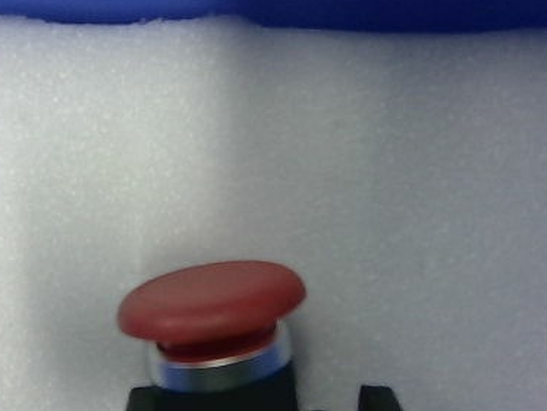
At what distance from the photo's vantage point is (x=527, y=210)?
15.9 centimetres

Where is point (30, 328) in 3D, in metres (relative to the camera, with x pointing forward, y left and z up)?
(0.157, 0.057, -0.029)

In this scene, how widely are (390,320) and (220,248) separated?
1.68 inches

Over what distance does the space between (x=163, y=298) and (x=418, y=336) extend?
67mm

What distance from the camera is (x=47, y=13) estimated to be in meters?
0.15

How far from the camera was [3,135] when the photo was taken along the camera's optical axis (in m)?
0.15

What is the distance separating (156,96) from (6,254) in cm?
5.1

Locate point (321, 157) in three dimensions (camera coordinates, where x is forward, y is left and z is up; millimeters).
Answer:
(156, -11, 11)

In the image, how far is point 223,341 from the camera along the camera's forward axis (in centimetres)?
12.5

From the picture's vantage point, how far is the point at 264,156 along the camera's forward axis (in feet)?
0.51

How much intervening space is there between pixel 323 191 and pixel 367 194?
1.0 cm

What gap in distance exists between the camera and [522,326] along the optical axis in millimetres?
162

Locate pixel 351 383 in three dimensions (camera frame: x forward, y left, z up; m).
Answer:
(0.162, -0.018, -0.041)

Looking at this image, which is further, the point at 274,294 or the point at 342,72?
the point at 342,72

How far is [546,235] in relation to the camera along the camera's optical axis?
15.9 centimetres

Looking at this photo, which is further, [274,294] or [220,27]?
[220,27]

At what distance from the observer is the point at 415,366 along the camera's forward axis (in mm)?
162

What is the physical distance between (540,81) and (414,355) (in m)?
0.07

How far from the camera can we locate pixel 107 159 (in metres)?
0.15

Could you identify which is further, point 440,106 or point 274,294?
point 440,106

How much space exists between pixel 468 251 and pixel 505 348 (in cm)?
2.4
